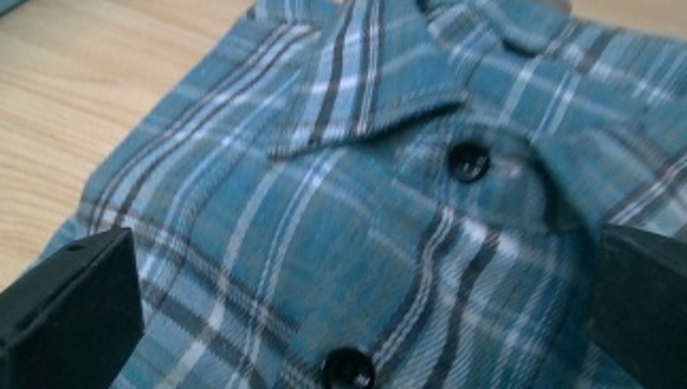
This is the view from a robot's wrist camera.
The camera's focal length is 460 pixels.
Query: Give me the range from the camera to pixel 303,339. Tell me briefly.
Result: Looks like 9.7cm.
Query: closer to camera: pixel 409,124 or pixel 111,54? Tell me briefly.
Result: The nearer one is pixel 409,124.
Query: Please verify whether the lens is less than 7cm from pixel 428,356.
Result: no
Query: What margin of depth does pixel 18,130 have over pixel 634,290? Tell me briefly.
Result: Close to 14.0cm.
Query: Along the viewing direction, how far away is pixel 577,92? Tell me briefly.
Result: That's 17.1cm.
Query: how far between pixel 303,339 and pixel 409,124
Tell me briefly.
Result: It's about 6.4cm.
